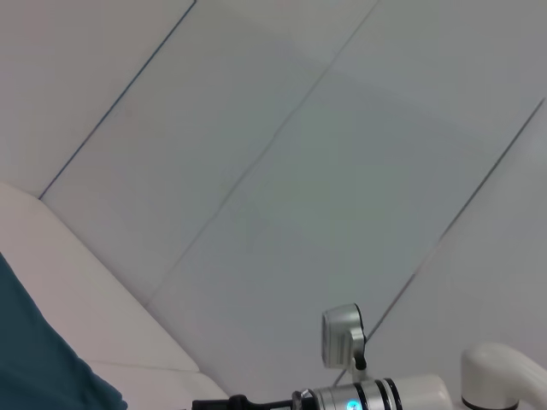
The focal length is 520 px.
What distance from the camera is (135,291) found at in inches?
40.31

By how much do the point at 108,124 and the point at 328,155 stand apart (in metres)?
0.51

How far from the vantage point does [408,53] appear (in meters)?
0.98

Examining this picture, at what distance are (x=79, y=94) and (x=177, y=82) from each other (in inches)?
8.00

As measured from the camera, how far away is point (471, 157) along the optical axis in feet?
2.90

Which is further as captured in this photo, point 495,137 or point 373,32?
point 373,32

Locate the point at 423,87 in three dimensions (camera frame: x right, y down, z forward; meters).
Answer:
(0.282, -0.220, 0.951)

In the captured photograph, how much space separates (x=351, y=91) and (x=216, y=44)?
33.2 centimetres

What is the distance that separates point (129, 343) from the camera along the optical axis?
2.572ft

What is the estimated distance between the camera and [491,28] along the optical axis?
3.088ft

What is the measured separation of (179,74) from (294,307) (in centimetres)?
57.5

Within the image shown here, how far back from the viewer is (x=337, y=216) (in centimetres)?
93.2

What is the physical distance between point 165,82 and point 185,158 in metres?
0.20

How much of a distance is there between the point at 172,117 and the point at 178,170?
12.6cm

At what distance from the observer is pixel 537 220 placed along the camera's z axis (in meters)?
0.82

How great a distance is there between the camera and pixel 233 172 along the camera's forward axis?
103.1cm

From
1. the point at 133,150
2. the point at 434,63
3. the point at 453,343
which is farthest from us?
the point at 133,150

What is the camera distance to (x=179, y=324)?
3.189 feet

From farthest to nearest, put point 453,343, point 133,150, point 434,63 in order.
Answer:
point 133,150, point 434,63, point 453,343

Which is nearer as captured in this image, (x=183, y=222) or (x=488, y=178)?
(x=488, y=178)

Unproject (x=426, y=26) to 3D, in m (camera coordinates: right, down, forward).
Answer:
(0.297, -0.343, 0.988)

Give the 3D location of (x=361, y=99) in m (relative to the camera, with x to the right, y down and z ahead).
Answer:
(0.176, -0.207, 0.987)

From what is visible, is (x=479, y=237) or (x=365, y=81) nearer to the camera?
(x=479, y=237)
